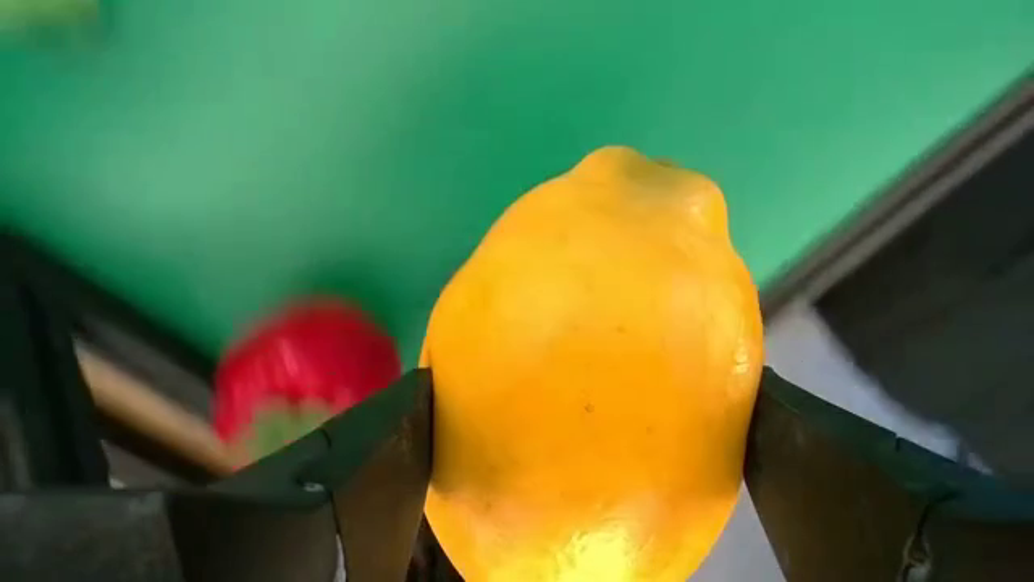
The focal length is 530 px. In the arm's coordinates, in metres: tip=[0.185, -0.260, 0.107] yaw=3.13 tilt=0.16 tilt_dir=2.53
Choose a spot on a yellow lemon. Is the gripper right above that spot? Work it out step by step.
Yellow lemon: at (590, 364)
Going straight down, the gripper lands at: (569, 386)
Offset right in the image ~ -0.001 m
Offset up in the image ~ 0.018 m
Image right, in the arm's axes = (cos(yaw), sin(yaw)) = (cos(3.13), sin(3.13)) = (-1.000, 0.012)
Image up, in the arm's axes = (-sin(yaw), cos(yaw)) = (-0.012, -1.000)
Move = offset right * image right + offset up * image up = -0.001 * (-1.000, 0.012) + 0.018 * (-0.012, -1.000) = (0.001, -0.018) m
Target = tip + move = (0.185, -0.260) + (0.001, -0.018) = (0.186, -0.278) m
Distance to move = sqrt(0.001**2 + (-0.018)**2) = 0.018 m
Lined up (within 0.02 m)? 0.018 < 0.02, so yes
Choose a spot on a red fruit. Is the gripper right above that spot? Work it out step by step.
Red fruit: at (304, 380)
Going straight down, the gripper lands at: (569, 386)
Offset right in the image ~ -0.079 m
Offset up in the image ~ -0.041 m
Image right, in the arm's axes = (cos(yaw), sin(yaw)) = (cos(3.13), sin(3.13)) = (-1.000, 0.012)
Image up, in the arm's axes = (-sin(yaw), cos(yaw)) = (-0.012, -1.000)
Move = offset right * image right + offset up * image up = -0.079 * (-1.000, 0.012) + (-0.041) * (-0.012, -1.000) = (0.079, 0.040) m
Target = tip + move = (0.185, -0.260) + (0.079, 0.040) = (0.264, -0.220) m
Distance to move = sqrt(0.079**2 + 0.040**2) = 0.089 m
Lined up (within 0.02 m)? 0.089 >= 0.02, so no
